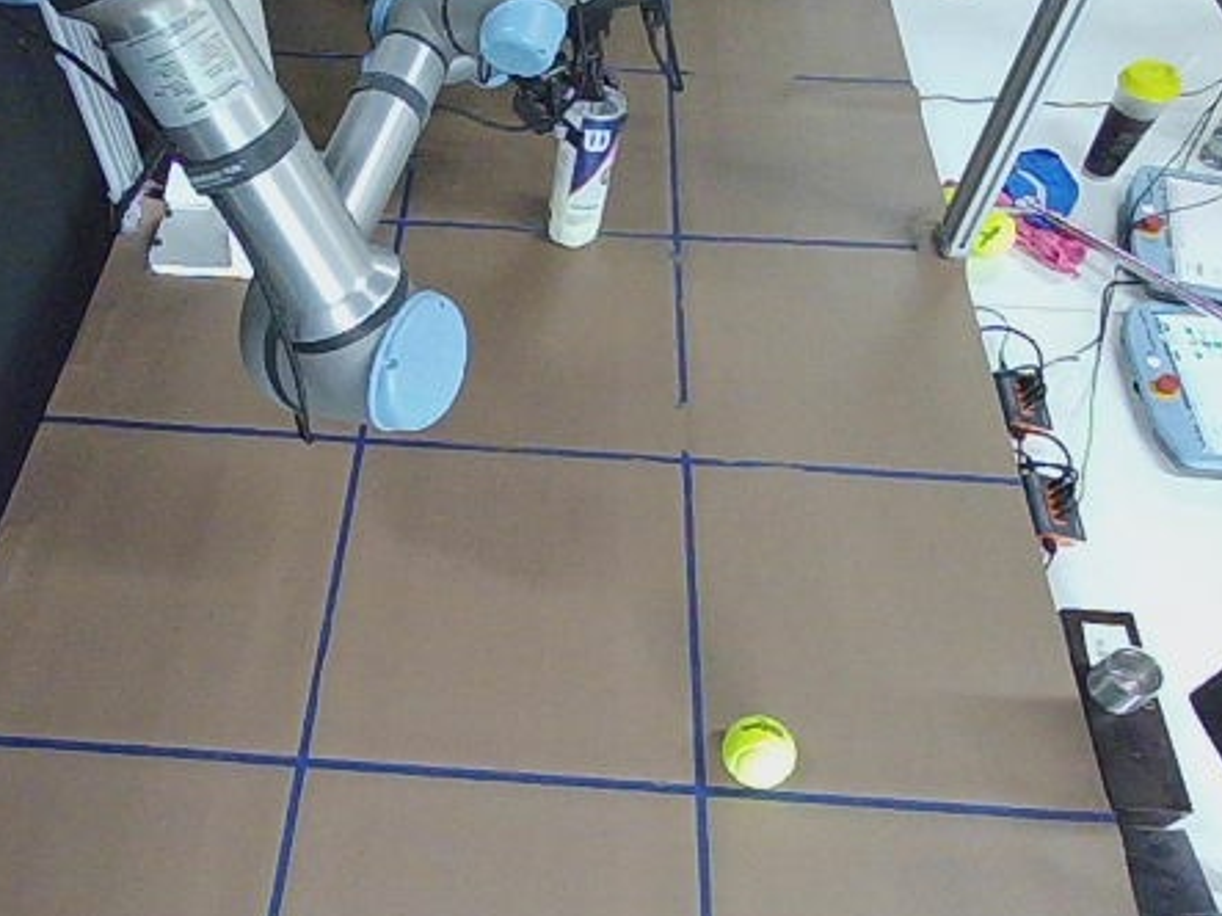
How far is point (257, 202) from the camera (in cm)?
72.6
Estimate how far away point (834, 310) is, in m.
1.392
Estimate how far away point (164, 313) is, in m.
1.384
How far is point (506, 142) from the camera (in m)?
1.589
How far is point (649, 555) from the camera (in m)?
1.165
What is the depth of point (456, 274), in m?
1.418
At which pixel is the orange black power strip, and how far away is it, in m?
(1055, 506), 1.280 m
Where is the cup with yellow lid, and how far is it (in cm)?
(1143, 86), 155.9 cm
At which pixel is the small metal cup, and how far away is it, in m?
(1121, 680), 1.085 m
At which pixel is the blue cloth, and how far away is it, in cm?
(1041, 175), 169.2 cm
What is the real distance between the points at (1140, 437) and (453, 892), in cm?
110.5
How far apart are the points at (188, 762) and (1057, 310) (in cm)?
136.2
